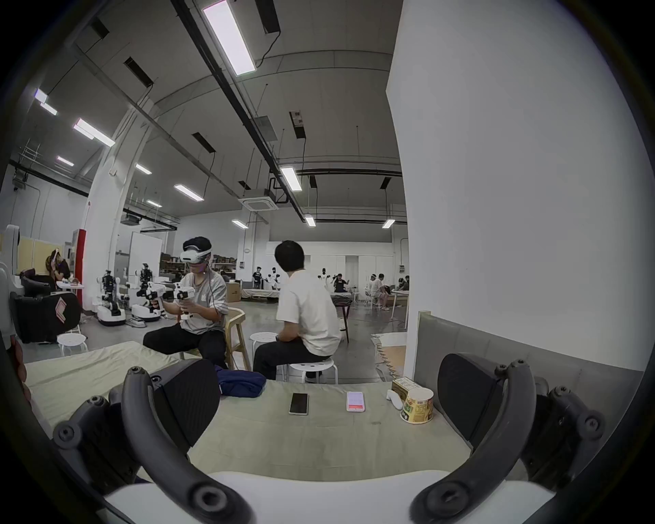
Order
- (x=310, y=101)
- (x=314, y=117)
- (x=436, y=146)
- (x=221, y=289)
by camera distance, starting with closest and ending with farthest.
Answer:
(x=436, y=146) → (x=221, y=289) → (x=310, y=101) → (x=314, y=117)

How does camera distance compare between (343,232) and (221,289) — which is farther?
(343,232)

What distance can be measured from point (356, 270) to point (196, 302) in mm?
7798

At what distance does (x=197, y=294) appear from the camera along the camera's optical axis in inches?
48.86

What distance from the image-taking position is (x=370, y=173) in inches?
178.99

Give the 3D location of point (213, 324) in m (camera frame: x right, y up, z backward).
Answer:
(-0.856, -0.462, -1.251)

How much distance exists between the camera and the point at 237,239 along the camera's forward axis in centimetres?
879.8

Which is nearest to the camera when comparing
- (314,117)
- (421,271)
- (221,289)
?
(421,271)

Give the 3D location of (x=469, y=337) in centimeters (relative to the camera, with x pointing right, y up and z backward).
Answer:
(45.3, -24.0, -48.4)

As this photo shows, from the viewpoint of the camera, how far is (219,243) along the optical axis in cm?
871.4

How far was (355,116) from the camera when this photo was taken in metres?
4.339

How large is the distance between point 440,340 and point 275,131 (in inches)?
252.45

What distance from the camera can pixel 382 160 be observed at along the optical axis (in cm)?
618.6

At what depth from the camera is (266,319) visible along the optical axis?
495.2cm

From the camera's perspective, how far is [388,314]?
5.712 metres

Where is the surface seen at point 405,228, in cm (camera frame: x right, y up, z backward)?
(374.4, 167.0, -881.3)

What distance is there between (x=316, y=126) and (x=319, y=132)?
29.7 cm

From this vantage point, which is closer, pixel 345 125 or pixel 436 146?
pixel 436 146

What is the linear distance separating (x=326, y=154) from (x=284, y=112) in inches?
90.13

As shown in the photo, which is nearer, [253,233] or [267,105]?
[267,105]

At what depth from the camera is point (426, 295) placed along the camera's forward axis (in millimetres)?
1041

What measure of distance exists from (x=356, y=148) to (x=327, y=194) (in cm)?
328.0

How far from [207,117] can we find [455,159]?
6.234 meters
